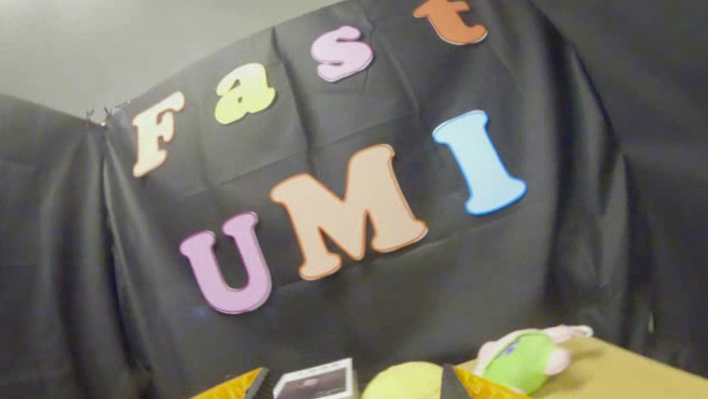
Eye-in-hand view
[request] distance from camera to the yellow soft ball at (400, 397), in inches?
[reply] 18.3 inches
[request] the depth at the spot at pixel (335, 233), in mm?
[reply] 1002 millimeters
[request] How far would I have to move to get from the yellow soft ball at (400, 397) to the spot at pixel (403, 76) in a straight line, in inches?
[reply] 40.0 inches
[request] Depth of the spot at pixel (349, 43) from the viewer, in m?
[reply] 1.158 meters
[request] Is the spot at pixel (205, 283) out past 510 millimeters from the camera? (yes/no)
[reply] yes
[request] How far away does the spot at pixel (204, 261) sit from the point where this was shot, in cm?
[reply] 107.0 centimeters
